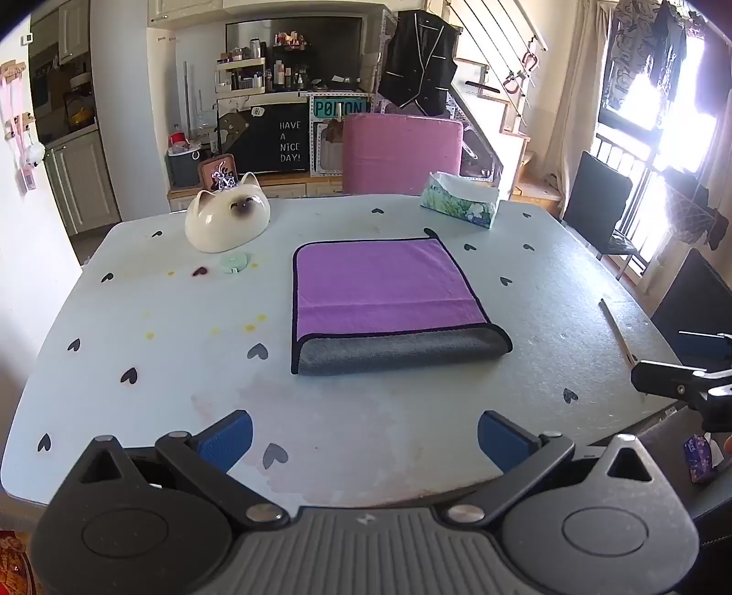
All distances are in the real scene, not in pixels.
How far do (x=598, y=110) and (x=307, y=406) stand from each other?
3110 millimetres

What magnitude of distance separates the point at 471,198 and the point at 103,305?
76.2 cm

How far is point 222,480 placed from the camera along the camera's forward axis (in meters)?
0.07

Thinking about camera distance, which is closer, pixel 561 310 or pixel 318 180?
pixel 561 310

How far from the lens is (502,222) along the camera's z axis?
75.2 cm

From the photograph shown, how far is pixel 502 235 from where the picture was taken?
0.70 metres

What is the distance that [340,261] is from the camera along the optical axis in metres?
0.57

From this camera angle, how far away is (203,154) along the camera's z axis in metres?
1.92

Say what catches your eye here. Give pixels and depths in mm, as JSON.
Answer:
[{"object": "white cat-shaped bowl", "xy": [227, 219], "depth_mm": 547}, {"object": "pink chair", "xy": [403, 153], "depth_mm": 1800}, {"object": "tissue box", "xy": [462, 198], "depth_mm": 683}, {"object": "thin wooden stick", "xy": [616, 327], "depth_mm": 515}, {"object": "purple towel", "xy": [384, 288], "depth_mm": 531}, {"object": "small green disc", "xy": [234, 263], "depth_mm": 544}]

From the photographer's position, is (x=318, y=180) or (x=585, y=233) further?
(x=318, y=180)

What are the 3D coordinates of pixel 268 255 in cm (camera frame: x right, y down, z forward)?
(-17.2, -13.8, 58.0)

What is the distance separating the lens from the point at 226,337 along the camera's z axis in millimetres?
441

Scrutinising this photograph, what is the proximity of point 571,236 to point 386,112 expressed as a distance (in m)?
1.57

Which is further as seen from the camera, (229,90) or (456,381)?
(229,90)

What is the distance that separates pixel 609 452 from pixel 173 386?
436 mm

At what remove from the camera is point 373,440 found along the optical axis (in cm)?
35.6

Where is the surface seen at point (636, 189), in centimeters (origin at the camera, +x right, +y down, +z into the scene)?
(212.5, -112.4, 186.0)

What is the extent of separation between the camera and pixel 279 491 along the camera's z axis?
30.7 cm
